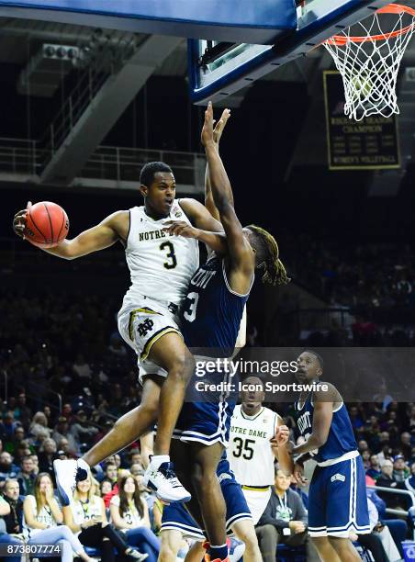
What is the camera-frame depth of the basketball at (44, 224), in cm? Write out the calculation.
Edges: (46, 201), (46, 247)
Real size across the view ~ 26.0 cm
Size in pixels = 247 - 201 = 46 px
Focal length ~ 950 px
Depth = focal length * real size / size in pixels = 950 * 26.0 / 46 = 537.0 cm
